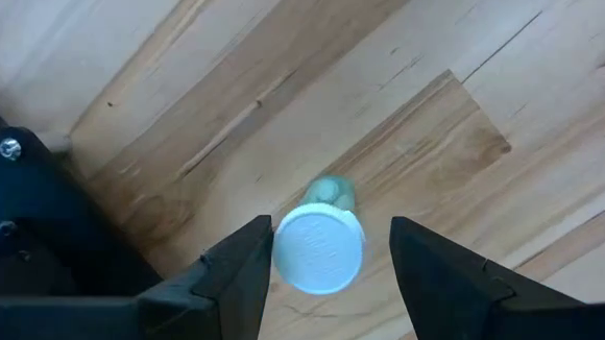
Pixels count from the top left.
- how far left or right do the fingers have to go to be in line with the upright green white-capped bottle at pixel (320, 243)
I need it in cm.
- That's 0.6 centimeters to the left.
